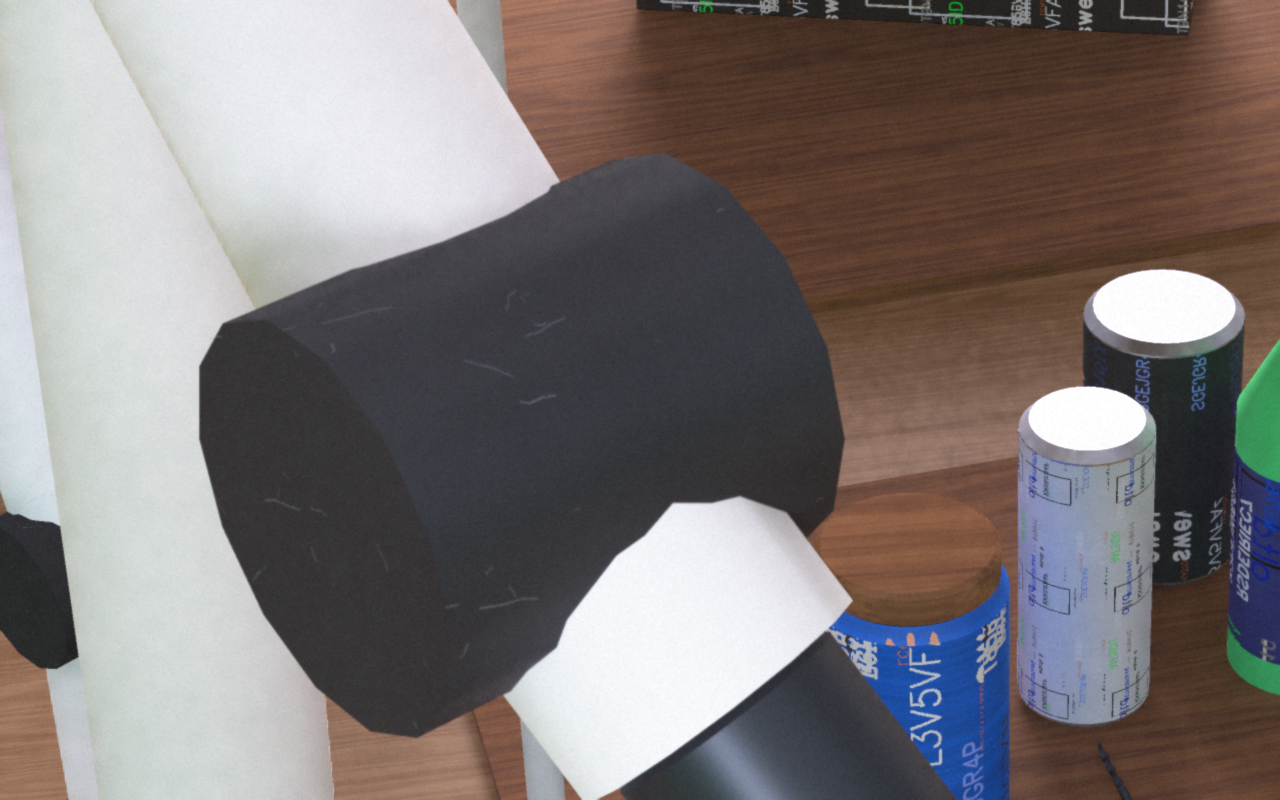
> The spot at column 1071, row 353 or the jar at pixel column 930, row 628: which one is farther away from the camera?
the spot at column 1071, row 353
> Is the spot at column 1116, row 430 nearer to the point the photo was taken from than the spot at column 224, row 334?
nope
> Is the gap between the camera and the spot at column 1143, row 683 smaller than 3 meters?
yep
